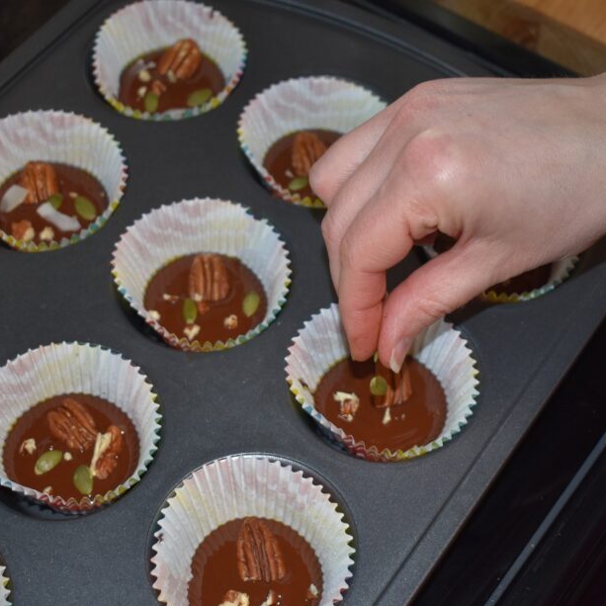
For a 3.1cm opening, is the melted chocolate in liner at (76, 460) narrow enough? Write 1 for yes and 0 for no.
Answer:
0
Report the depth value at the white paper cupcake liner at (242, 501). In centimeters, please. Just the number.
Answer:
54.2
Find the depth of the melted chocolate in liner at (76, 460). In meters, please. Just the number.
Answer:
0.552
